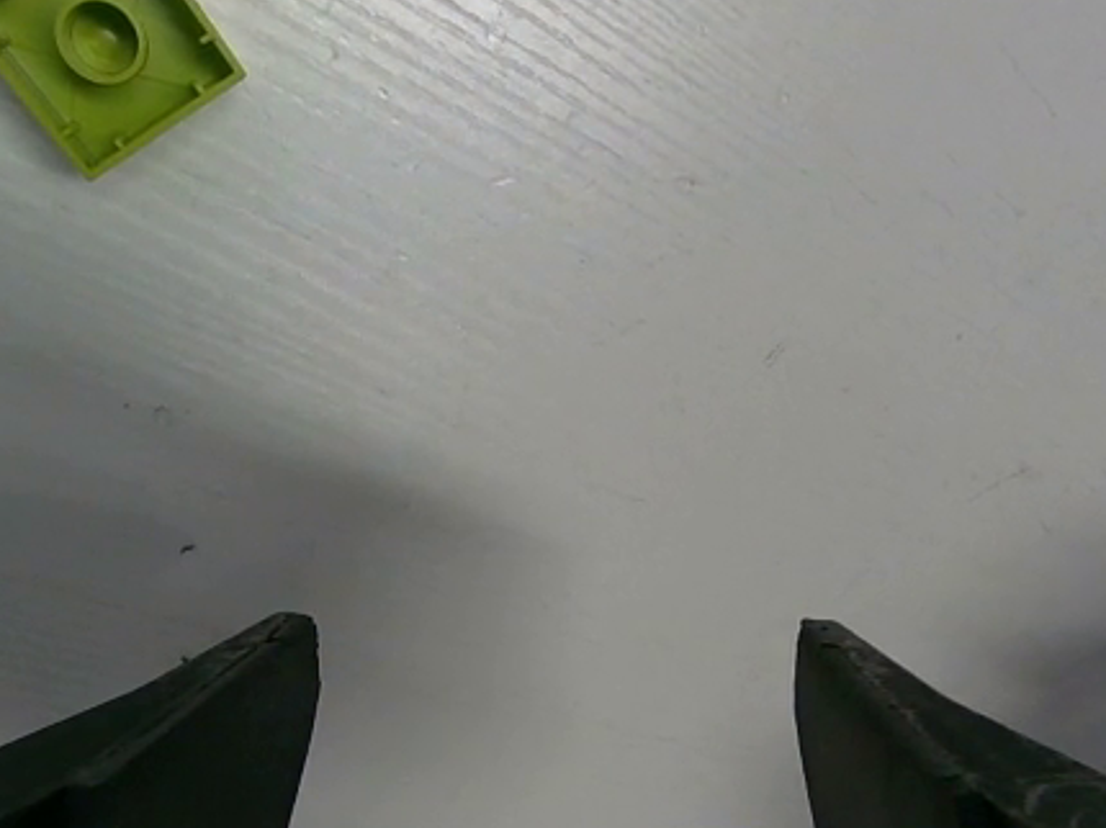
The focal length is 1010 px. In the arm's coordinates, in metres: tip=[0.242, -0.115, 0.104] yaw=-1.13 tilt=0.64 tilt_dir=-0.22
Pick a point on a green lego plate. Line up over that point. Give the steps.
Green lego plate: pixel (83, 16)
Spot straight below the gripper: (397, 459)
Error right in the picture ≈ -0.049 m
Error up in the picture ≈ 0.087 m
Picture right, in the arm's axes = (cos(yaw), sin(yaw)) = (cos(-1.13), sin(-1.13)) = (0.427, -0.904)
Picture up, in the arm's axes = (-sin(yaw), cos(yaw)) = (0.904, 0.427)
Move = error right * picture right + error up * picture up = -0.049 * (0.427, -0.904) + 0.087 * (0.904, 0.427) = (0.058, 0.081) m
New position = tip + move = (0.242, -0.115) + (0.058, 0.081) = (0.300, -0.034) m
Distance to move = sqrt(0.058^2 + 0.081^2) = 0.100 m
Lined up already (within 0.02 m)? 0.100 >= 0.02, so no
